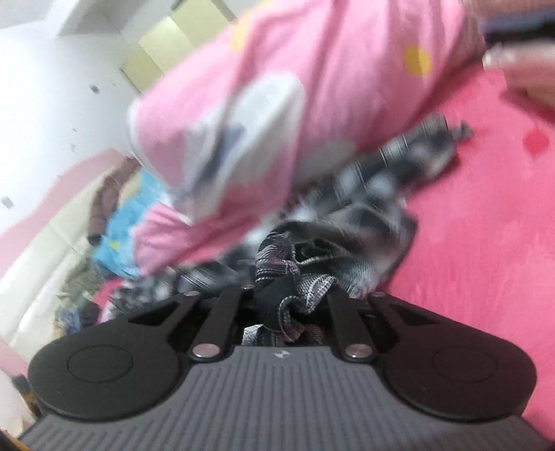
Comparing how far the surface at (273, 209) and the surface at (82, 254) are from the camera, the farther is the surface at (82, 254).
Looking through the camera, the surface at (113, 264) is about 71.9 cm away.
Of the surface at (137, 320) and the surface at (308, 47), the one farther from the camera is the surface at (308, 47).
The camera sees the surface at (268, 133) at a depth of 32.5 cm.
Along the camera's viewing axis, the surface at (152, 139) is 40.7 cm out.
